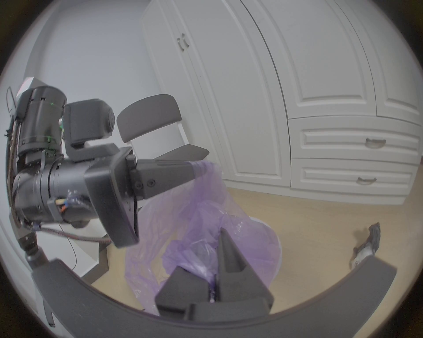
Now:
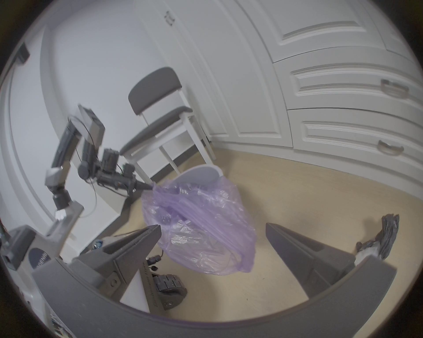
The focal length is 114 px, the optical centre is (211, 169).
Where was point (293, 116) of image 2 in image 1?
[296, 163]
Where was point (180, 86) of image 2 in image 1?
[180, 119]
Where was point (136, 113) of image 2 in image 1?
[124, 140]
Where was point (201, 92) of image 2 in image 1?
[200, 128]
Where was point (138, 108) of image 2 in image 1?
[129, 134]
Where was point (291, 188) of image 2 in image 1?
[295, 221]
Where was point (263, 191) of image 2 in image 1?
[273, 228]
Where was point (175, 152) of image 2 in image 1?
hidden
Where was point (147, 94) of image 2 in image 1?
[141, 121]
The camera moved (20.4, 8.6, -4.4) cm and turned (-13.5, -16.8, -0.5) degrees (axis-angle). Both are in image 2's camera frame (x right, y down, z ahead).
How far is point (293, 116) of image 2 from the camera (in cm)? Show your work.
Same point in image 1: (296, 163)
Lens distortion: too large to triangulate
Depth ≈ 36.1 cm
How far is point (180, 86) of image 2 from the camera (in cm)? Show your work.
Same point in image 1: (180, 119)
Lens distortion: too large to triangulate
Depth ≈ 63.5 cm
